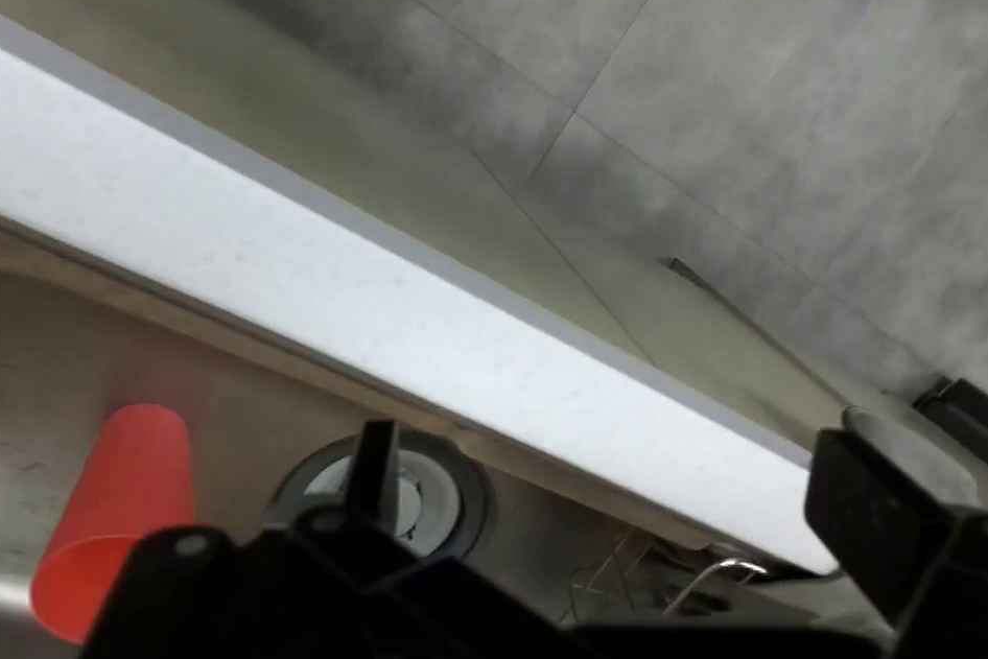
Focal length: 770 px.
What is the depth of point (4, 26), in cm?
26.7
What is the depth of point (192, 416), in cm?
56.0
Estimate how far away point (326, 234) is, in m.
0.306
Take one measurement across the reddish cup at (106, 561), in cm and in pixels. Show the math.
Actual span ~ 16.2 cm
Edge pixels: (70, 642), (174, 414)
Apparent span = sqrt((174 - 70)**2 + (642 - 414)**2) = 251 px
